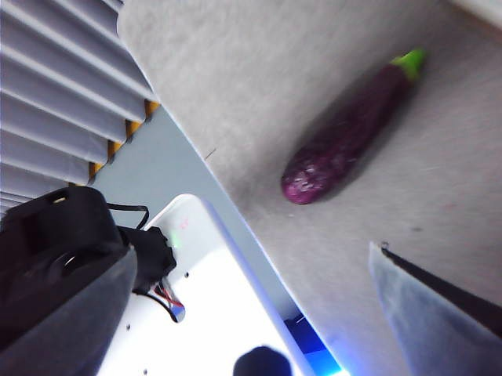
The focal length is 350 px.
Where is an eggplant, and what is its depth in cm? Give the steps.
Pixel: (345, 129)
Edge pixels: (287, 198), (423, 62)
Size in the image = √((423 - 287)² + (198 - 62)²) = 192 px
Actual size ≈ 16.3 cm
Distance = focal length × actual size / size in the image = 350 × 16.3 / 192 = 29.7 cm
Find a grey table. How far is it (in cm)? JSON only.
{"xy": [259, 71], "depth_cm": 38.5}
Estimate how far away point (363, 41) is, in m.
0.335
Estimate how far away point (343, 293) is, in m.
0.289
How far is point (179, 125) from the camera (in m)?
0.426
